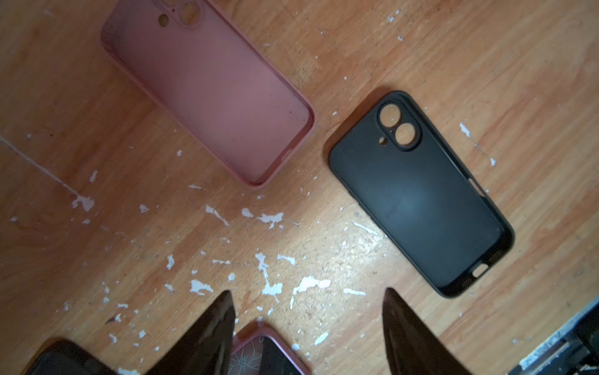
Question: Which way should the camera turn, left or right, for the pink phone case at (x=184, y=52) to still be visible after whatever is at the centre of the current view has left the frame?
A. right
B. left
Answer: B

Question: On which side should I place a label so it sits over the pink phone case at (x=184, y=52), left or right?
A. right
B. left
Answer: B

Question: Which vertical line of a 3x3 composition grid lies farther from the black phone case at (x=444, y=223): right or left?
A. right
B. left
Answer: B

